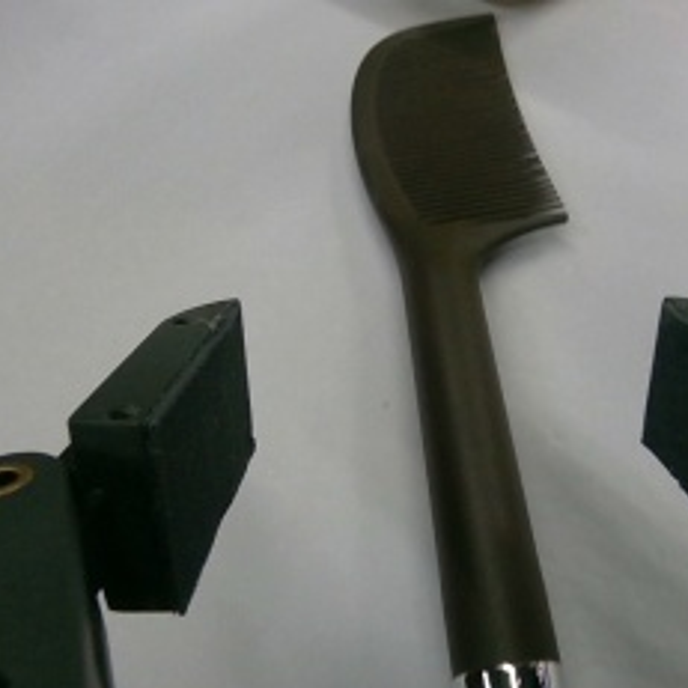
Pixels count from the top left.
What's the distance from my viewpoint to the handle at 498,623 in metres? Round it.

approx. 0.11 m

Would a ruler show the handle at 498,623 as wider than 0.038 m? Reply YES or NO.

NO

